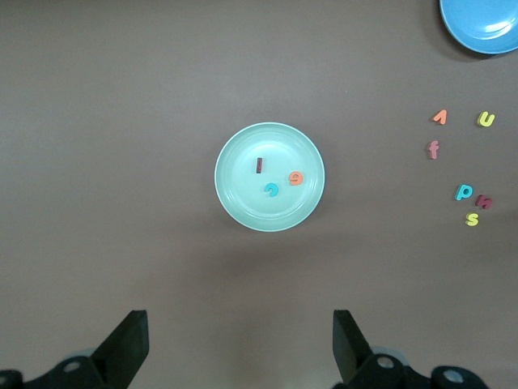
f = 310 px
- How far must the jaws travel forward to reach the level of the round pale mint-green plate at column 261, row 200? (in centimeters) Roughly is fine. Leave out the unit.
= 43
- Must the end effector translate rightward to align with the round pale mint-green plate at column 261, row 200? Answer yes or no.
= yes
